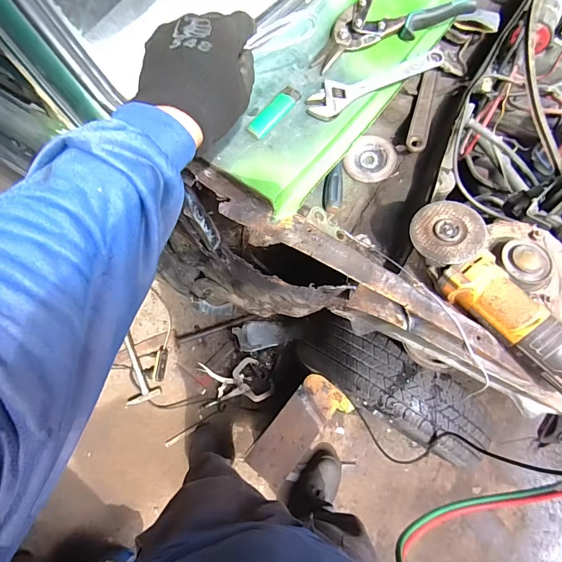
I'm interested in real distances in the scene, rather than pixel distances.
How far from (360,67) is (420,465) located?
131.0cm

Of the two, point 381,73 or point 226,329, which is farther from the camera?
point 226,329

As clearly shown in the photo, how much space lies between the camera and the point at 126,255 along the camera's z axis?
10.72 inches

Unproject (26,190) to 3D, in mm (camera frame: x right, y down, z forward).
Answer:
(-164, -58, 243)

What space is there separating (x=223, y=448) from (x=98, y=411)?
45.7 cm

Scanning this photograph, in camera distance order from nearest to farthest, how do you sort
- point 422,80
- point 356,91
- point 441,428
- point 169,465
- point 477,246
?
point 477,246 < point 356,91 < point 422,80 < point 441,428 < point 169,465

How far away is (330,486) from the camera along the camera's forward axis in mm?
1234

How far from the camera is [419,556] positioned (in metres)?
1.27

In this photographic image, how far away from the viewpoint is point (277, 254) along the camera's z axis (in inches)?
43.22

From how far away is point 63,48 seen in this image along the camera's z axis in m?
0.41

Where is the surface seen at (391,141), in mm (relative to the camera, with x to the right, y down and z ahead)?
(187, -237, 641)

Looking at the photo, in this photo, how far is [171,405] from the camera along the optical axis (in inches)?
53.41

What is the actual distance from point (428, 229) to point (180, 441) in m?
1.19

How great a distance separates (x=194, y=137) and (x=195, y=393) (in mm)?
1198

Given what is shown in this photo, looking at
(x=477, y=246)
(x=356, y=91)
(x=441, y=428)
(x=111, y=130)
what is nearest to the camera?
(x=111, y=130)

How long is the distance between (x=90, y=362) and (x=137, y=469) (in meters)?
1.25

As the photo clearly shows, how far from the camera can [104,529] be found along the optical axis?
4.077 feet

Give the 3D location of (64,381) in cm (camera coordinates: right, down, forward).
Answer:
(-13.1, 6.1, 22.8)

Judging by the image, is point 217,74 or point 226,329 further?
point 226,329

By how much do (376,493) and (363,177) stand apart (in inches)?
45.32

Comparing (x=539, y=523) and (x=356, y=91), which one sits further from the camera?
(x=539, y=523)

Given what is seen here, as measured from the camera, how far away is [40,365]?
0.716 ft

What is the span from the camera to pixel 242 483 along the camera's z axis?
0.72 meters
